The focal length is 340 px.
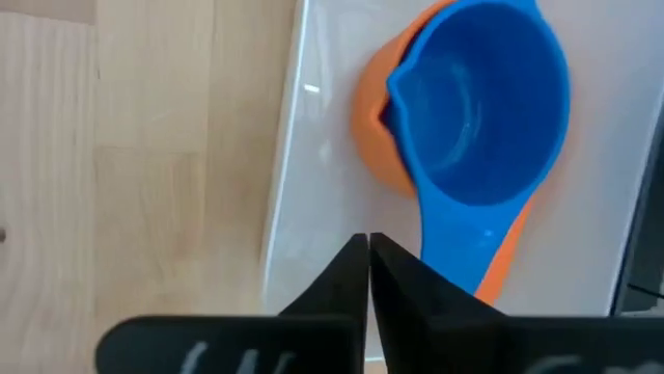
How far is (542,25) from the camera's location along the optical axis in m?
0.124

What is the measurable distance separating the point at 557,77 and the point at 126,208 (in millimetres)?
193

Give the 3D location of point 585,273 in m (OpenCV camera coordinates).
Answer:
(0.107, 0.035, 0.141)

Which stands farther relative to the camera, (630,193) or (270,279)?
(270,279)

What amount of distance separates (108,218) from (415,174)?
0.450 feet

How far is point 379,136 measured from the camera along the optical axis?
0.125m

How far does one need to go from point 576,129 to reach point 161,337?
17.1 centimetres

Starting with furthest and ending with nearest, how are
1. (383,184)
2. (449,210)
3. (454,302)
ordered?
(383,184)
(449,210)
(454,302)

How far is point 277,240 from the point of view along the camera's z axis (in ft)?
0.574

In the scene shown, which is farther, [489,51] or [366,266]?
[489,51]

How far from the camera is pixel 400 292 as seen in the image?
70 millimetres

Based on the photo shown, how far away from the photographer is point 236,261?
0.171 meters

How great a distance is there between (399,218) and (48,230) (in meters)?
0.170

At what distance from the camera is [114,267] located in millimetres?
156

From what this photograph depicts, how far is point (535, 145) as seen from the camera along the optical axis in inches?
5.52

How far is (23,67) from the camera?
13.6 centimetres

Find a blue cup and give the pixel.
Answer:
(477, 100)

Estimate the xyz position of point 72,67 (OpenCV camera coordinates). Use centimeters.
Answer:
(-11.0, -5.2, 14.0)
